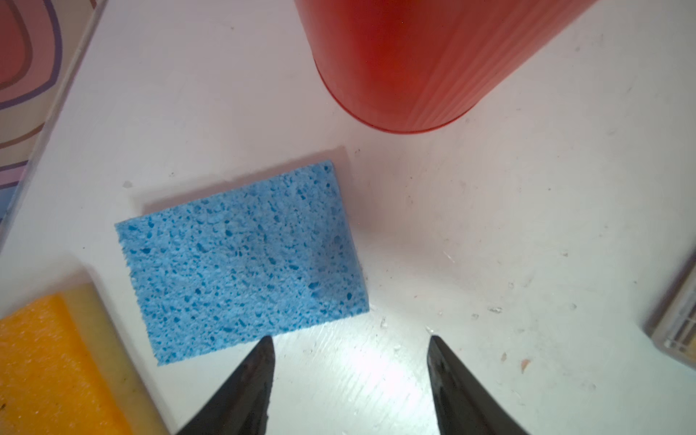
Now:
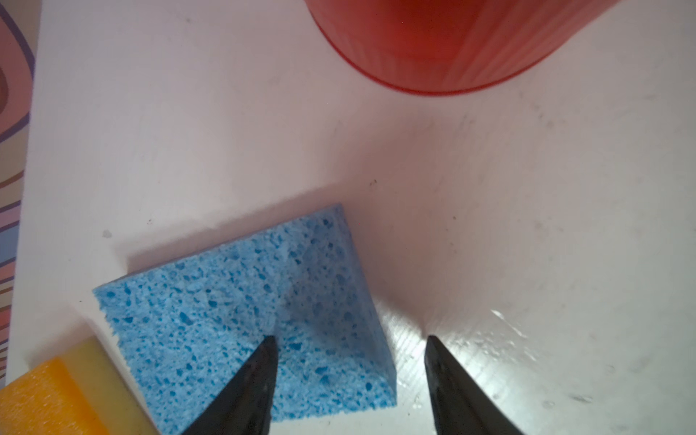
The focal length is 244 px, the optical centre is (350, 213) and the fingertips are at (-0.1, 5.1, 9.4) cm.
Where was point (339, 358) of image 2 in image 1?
[328, 274]
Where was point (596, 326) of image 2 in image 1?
[500, 254]
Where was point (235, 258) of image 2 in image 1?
[253, 195]
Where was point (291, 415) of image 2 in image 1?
[285, 328]
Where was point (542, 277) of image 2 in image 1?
[466, 220]
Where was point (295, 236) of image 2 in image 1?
[303, 178]
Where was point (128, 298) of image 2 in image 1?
[150, 231]
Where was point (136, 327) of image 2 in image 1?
[152, 258]
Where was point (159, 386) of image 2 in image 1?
[164, 314]
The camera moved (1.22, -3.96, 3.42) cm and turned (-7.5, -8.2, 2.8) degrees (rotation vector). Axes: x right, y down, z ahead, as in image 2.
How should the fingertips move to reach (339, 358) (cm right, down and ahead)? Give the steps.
Match in image 1: (328, 274)
Lens distortion: small
Corrected for the turn = (328, 274) rotated by (7.5, 8.2, -2.8) degrees = (365, 241)
Disparity in y = 241 - 358 = -117 px
Pixels from centre = 241 - 213 = 28 px
Depth = (focal length × move down - pixels from centre × move ahead) / disparity = (244 × (-3.96) - 28 × 3.42) / (-117) = (-966.24 - 95.76) / (-117) = -1062 / (-117) = 9.1 cm
Right of the camera ≈ -0.4 cm
Down from the camera ≈ 5.0 cm
From the fingertips = (right, down, depth) - fingertips = (-0.4, 5.0, 9.1) - (-0.1, 5.1, 9.4) = (-0.3, -0.1, -0.3) cm
Between the fingers? yes
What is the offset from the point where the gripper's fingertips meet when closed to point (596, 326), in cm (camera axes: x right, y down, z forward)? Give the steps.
Match in image 1: (500, 254)
Lens distortion: small
Corrected for the turn = (500, 254) rotated by (7.5, 8.2, -2.8) degrees = (552, 215)
Disparity in y = 215 - 326 = -111 px
Pixels from centre = 215 - 213 = 2 px
Depth = (focal length × move down - pixels from centre × move ahead) / disparity = (244 × (-3.96) - 2 × 3.42) / (-111) = (-966.24 - 6.84) / (-111) = -973.08 / (-111) = 8.8 cm
Right of the camera ≈ 8.9 cm
Down from the camera ≈ 3.8 cm
From the fingertips = (right, down, depth) - fingertips = (8.9, 3.8, 8.8) - (-0.1, 5.1, 9.4) = (9.0, -1.3, -0.6) cm
Between the fingers? no
